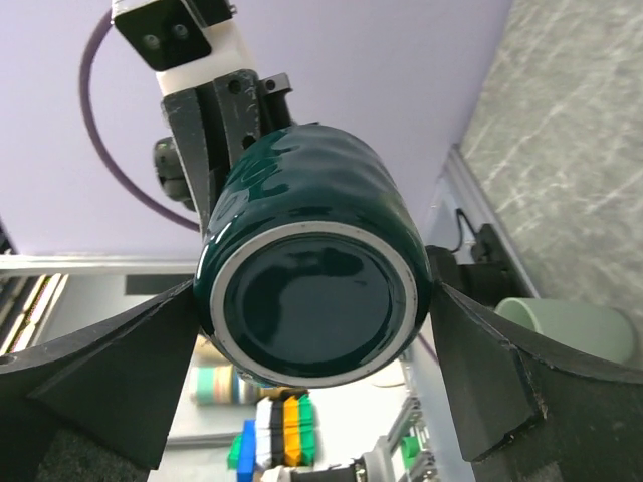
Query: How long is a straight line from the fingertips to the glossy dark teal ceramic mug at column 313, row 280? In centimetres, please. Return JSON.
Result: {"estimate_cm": 2.2}
